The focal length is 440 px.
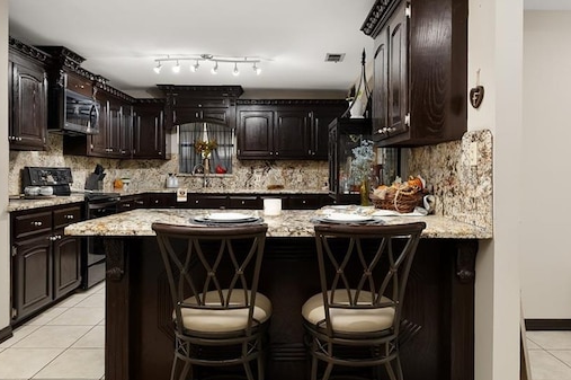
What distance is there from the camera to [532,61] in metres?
3.32

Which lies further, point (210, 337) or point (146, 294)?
point (146, 294)

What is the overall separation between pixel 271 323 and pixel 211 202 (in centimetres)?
424

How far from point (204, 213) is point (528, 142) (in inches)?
99.6

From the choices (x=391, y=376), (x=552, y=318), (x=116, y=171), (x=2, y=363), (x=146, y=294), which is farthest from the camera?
(x=116, y=171)

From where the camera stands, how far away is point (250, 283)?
228cm

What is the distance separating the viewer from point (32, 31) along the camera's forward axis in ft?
13.1

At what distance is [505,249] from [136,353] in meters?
1.91

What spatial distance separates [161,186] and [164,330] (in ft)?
16.2

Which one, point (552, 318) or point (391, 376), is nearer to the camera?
point (391, 376)

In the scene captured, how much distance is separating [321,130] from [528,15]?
350 centimetres

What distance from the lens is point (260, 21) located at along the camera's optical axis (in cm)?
378

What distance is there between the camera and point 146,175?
7.00m

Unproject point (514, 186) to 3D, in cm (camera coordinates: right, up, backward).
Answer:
(105, 2, -199)

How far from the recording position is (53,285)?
4025 mm

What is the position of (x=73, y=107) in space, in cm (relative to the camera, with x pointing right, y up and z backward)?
(-229, 89, -473)

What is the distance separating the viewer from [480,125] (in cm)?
214

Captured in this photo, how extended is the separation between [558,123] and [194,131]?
5.09 metres

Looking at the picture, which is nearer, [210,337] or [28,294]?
[210,337]

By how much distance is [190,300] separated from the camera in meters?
2.02

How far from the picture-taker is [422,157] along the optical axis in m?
3.07

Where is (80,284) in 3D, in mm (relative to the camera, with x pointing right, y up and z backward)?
(-2177, -1004, -4666)

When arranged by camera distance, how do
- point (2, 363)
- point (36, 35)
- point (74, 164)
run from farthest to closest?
point (74, 164)
point (36, 35)
point (2, 363)
